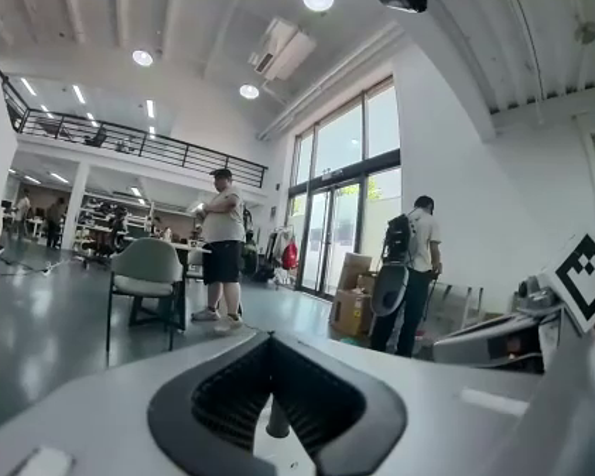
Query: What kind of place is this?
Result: It is a bright, high-ceilinged indoor workspace with a railed upper level and tall windows.
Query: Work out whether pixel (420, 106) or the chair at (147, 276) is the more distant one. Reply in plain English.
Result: I think pixel (420, 106).
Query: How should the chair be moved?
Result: Grip it firmly by the backrest or frame and lift it slightly so that its legs don't scrape the floor.
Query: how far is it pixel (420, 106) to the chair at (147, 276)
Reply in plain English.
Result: 12.9 feet or so.
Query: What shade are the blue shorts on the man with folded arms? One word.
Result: Black
